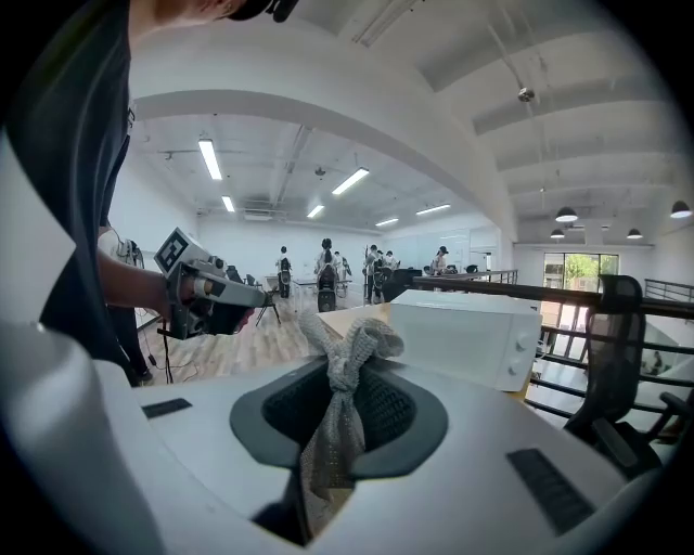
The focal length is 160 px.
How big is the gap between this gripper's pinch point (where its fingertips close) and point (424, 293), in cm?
65.7

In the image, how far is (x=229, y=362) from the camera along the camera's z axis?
163.4 centimetres

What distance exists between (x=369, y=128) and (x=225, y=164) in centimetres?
376.6

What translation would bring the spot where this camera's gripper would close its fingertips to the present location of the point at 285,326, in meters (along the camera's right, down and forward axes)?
(-1.103, 0.877, 2.803)

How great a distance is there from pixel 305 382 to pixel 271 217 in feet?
20.98

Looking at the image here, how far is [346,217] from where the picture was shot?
6433 mm

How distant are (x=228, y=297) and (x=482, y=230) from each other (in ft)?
20.62

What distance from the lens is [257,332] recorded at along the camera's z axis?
8.482 ft

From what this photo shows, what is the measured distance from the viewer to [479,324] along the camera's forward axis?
14.53 inches

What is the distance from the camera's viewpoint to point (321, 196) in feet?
18.59

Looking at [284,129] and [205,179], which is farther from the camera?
[205,179]

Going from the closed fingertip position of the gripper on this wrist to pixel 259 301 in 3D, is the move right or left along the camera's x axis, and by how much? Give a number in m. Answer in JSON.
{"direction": "left", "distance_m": 0.112}

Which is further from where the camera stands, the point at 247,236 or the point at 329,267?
the point at 247,236

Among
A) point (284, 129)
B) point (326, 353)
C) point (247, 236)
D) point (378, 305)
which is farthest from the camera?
point (247, 236)

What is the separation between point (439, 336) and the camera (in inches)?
16.88

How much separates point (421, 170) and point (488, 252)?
4544 millimetres

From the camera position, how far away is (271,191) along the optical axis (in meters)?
4.57

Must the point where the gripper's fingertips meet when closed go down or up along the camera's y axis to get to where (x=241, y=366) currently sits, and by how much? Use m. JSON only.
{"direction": "down", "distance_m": 0.997}

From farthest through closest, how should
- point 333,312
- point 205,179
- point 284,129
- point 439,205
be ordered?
point 439,205
point 205,179
point 284,129
point 333,312

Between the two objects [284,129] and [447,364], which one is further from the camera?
[284,129]

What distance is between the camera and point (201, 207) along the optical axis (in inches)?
167.08

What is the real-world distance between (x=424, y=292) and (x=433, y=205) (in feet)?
18.44

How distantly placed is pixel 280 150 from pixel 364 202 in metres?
4.00

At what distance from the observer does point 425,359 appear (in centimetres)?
45.3

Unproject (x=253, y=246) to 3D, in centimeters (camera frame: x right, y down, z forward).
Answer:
(-331.7, -110.6, 544.1)

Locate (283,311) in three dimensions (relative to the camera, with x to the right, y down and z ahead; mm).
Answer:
(-1508, 846, 3848)

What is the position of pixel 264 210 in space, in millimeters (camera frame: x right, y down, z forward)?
(-2839, -2329, 5198)
